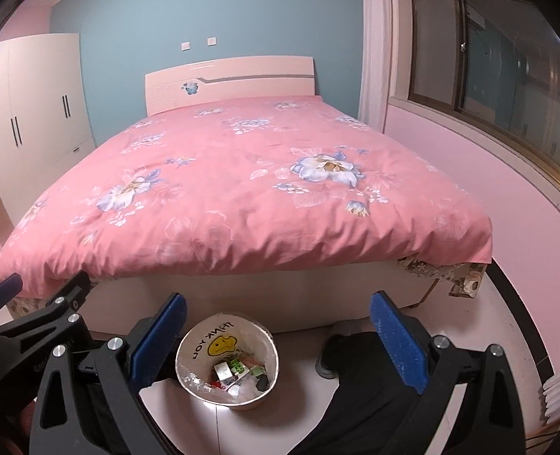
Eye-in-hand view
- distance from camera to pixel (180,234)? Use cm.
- 39.9 centimetres
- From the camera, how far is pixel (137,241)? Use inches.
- 15.3 inches
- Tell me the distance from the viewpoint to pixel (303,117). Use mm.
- 1251 millimetres
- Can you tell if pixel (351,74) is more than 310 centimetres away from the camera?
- no
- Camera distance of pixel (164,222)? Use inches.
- 16.3 inches
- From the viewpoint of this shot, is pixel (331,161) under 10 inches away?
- no
